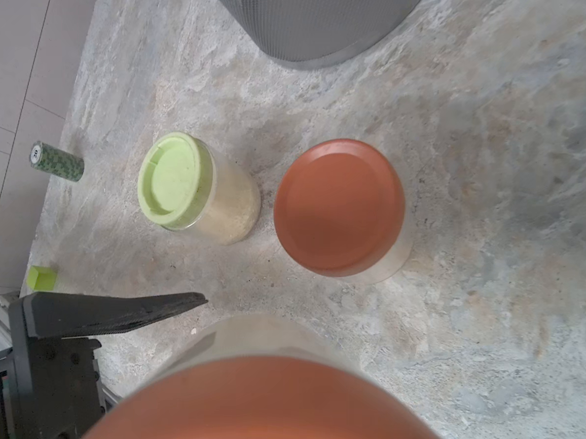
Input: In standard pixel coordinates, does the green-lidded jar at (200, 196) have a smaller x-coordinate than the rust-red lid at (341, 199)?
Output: yes
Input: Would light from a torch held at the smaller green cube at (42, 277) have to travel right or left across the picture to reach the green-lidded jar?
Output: right
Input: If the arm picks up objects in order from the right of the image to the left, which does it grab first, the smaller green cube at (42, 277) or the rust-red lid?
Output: the rust-red lid
